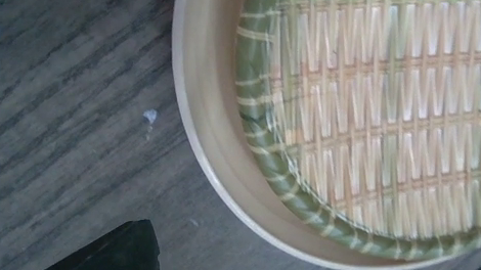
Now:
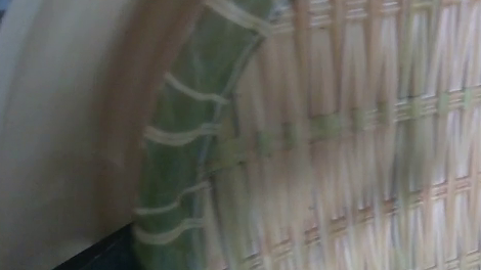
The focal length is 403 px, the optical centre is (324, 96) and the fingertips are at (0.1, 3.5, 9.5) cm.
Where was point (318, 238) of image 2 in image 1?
[337, 76]
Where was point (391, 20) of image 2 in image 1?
out of view
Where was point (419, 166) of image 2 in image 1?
[404, 40]
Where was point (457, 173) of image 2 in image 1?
[429, 51]
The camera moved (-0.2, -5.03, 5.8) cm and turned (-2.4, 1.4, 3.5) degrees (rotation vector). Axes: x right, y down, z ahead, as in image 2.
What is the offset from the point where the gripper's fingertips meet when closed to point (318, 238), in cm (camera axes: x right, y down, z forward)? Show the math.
In image 1: (337, 76)
Lens distortion: small
Without the rotation = (337, 76) rotated by (2.4, -1.4, -3.5) degrees = (325, 59)
Disparity in y = 59 - 238 = -179 px
Pixels from centre = 59 - 96 = -37 px
Depth = (focal length * move down - pixels from centre * move ahead) / disparity = (403 * (-5.03) - (-37) * 5.8) / (-179) = (-2027.09 - (-214.6)) / (-179) = -1812.49 / (-179) = 10.1 cm
Right of the camera = (x - centre x) * depth / focal length = (318 - 324) * 10.1 / 403 = -0.2 cm
Down from the camera = (y - centre y) * depth / focal length = (238 - 96) * 10.1 / 403 = 3.6 cm
From the fingertips = (right, down, depth) - fingertips = (-0.2, 3.6, 10.1) - (0.1, 3.5, 9.5) = (-0.3, 0.1, 0.6) cm
Between the fingers? maybe
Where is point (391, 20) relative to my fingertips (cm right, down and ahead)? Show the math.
In image 1: out of view, so can't triangulate
Depth ≈ 9.2 cm
Right of the camera = (x - centre x) * depth / focal length = (391 - 324) * 9.2 / 403 = 1.5 cm
Down from the camera = (y - centre y) * depth / focal length = (20 - 96) * 9.2 / 403 = -1.7 cm
From the fingertips = (right, down, depth) - fingertips = (1.5, -1.7, 9.2) - (0.1, 3.5, 9.5) = (1.4, -5.2, -0.3) cm
Between the fingers? no
